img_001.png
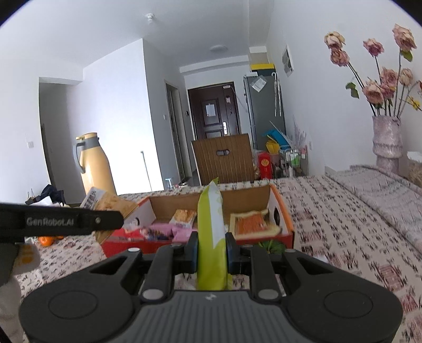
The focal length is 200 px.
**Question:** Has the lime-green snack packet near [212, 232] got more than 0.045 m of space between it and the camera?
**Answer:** Yes.

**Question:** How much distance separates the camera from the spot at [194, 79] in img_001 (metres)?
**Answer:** Approximately 4.34 m.

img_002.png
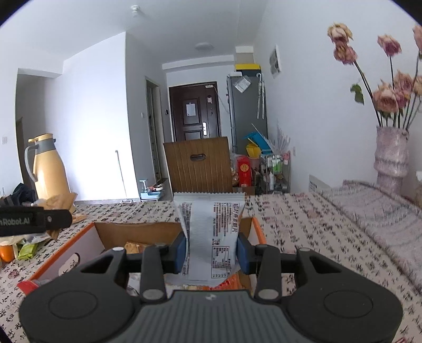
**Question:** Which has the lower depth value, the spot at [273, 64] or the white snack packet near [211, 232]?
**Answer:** The white snack packet near [211, 232].

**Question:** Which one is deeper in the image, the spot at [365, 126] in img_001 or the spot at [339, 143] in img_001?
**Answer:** The spot at [339, 143] in img_001.

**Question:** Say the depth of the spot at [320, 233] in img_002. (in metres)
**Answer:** Approximately 0.37 m.

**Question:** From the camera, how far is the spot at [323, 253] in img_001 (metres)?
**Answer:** Approximately 0.28 m.

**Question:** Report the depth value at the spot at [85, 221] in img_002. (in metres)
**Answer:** Approximately 0.52 m.

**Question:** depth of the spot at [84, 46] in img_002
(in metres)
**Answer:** Approximately 2.01 m.

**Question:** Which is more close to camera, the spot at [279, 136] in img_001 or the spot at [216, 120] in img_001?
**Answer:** The spot at [279, 136] in img_001.

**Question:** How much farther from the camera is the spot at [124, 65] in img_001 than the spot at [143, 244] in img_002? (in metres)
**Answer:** 2.10 m.

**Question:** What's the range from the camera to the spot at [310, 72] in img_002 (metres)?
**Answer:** Approximately 1.09 m.

